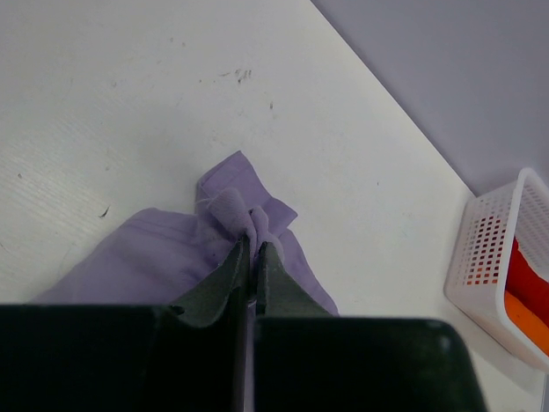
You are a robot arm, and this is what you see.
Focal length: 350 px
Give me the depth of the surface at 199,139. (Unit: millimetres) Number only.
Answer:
364
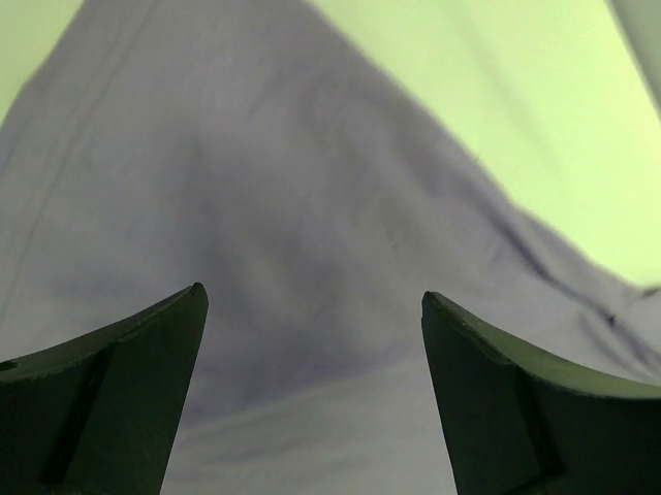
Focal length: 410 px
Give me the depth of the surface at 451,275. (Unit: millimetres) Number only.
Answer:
282
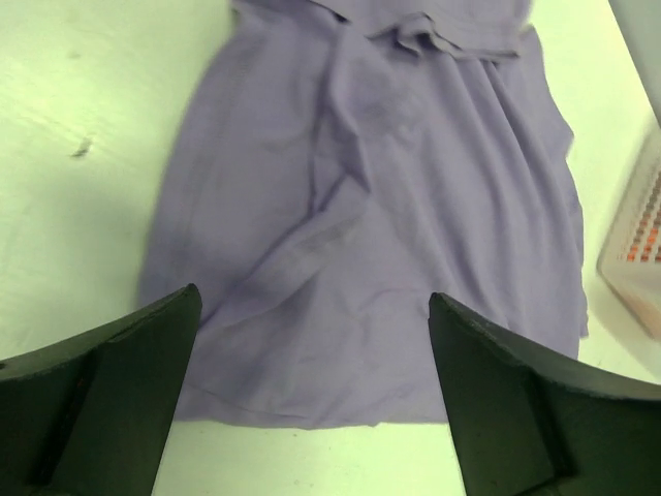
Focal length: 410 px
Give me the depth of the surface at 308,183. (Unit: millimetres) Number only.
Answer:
247
